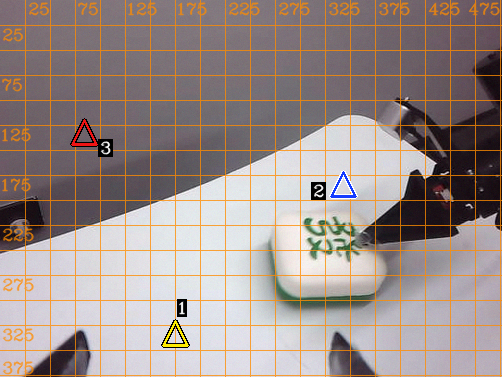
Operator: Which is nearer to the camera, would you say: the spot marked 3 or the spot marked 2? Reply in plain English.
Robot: The nearer one is the spot marked 2.
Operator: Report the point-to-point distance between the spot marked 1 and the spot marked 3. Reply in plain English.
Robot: The distance is about 0.532 meters.
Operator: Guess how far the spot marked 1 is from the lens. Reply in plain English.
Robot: I'd say 0.362 meters.
